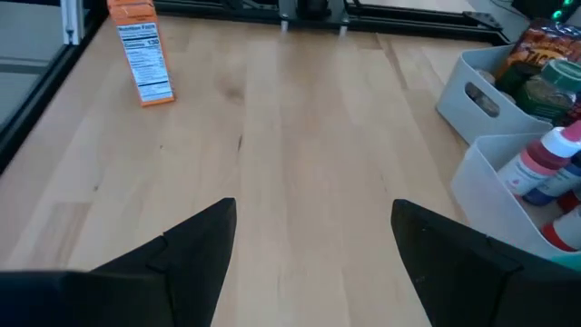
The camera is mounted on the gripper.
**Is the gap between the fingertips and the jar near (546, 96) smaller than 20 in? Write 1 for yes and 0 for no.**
1

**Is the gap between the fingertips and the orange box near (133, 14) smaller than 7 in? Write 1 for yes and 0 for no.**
0

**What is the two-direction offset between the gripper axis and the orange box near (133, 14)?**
left 6.4 in / up 3.5 in

